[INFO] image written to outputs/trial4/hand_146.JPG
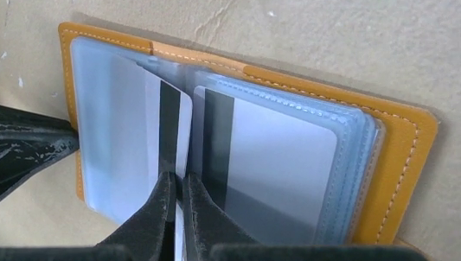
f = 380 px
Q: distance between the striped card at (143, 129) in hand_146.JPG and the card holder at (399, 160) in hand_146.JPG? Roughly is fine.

Just about 96mm.

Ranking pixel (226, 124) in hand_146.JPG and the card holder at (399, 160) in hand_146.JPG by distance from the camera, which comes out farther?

Pixel (226, 124) in hand_146.JPG is deeper.

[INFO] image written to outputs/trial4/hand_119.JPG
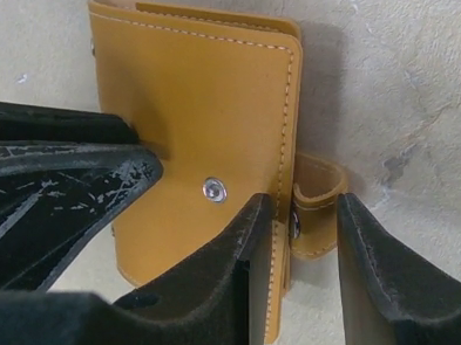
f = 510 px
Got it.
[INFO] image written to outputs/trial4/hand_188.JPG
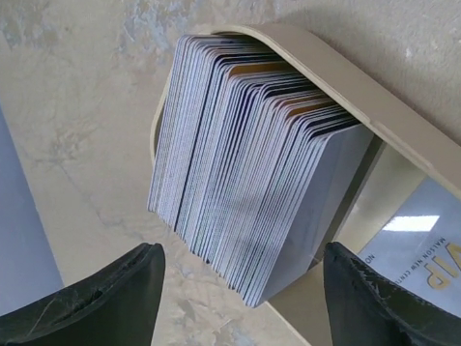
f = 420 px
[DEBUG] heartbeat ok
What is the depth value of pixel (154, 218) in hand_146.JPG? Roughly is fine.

Approximately 93mm.

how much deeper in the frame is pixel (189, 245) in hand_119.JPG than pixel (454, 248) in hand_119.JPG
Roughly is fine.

By about 30mm.

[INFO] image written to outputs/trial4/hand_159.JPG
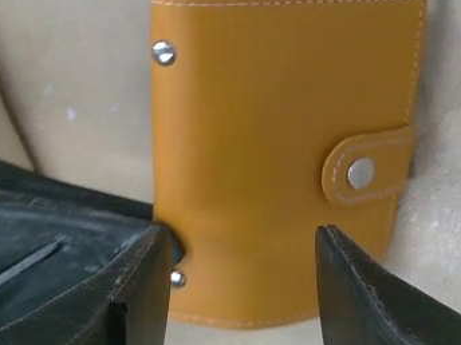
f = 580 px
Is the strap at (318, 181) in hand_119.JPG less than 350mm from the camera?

Yep

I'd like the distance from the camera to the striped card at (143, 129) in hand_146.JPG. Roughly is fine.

157mm.

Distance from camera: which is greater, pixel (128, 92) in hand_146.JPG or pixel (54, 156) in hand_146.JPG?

Looks like pixel (54, 156) in hand_146.JPG.

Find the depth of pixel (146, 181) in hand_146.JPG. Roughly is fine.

The camera is 164mm from pixel (146, 181) in hand_146.JPG.

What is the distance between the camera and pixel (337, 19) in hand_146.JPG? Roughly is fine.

I'd say 112mm.

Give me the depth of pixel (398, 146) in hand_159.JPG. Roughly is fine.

Depth: 171mm.

